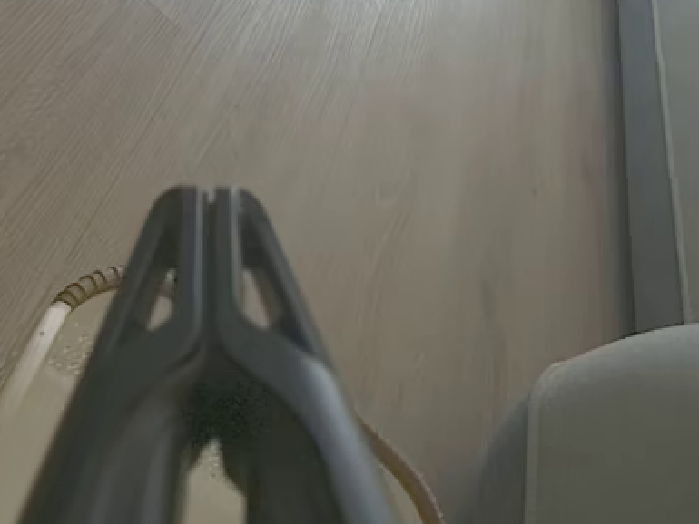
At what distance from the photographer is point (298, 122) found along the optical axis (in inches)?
34.49

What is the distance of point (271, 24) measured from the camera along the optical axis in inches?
35.66

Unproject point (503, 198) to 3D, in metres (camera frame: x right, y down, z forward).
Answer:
(0.184, -0.081, 1.121)

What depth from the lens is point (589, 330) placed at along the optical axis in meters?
1.142

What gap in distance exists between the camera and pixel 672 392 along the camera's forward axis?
68.2cm

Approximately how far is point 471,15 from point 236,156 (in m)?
0.625

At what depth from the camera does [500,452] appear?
2.531 feet

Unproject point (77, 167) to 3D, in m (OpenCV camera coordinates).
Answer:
(-0.206, -0.069, 0.647)

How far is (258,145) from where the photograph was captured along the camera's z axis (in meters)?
0.812

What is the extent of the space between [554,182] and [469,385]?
1.450ft

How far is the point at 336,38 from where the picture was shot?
992 millimetres

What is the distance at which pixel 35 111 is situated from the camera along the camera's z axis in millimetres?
637

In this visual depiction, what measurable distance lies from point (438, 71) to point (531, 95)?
0.230m

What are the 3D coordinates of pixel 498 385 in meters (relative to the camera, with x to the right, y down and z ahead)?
(0.144, 0.120, 0.952)

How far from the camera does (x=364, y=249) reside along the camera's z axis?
0.871m
